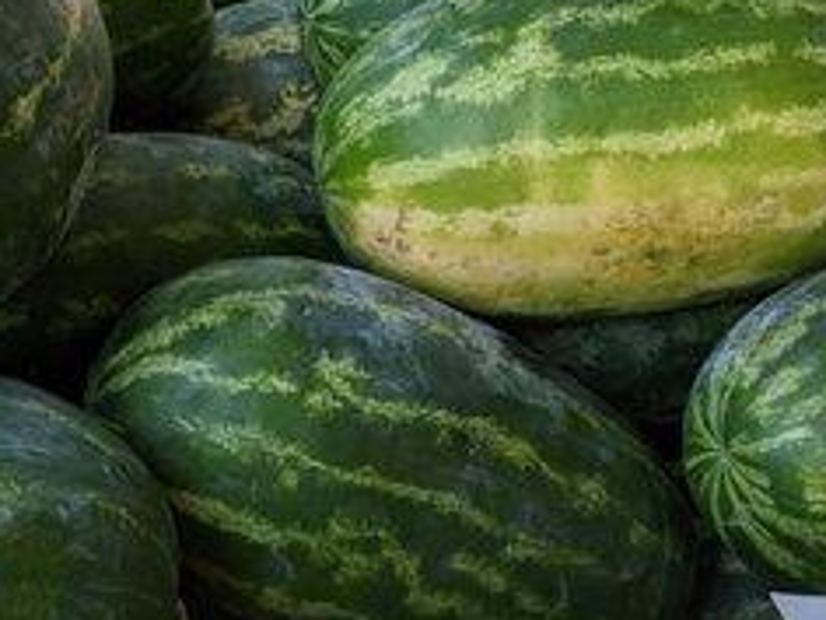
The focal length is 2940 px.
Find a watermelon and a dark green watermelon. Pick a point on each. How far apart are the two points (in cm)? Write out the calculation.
Watermelon: at (631, 131), depth ≈ 173.5 cm
Dark green watermelon: at (390, 471), depth ≈ 166.5 cm
Difference across the image ≈ 24.6 cm
Depth difference = 173.5 - 166.5 = 7.0 cm
Straight-line distance = sqrt(difference across the image^2 + depth difference^2) = sqrt(24.6^2 + 7.0^2) = 25.6 cm
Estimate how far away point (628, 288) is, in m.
1.78
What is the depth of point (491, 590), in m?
1.66
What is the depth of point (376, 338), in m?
1.71
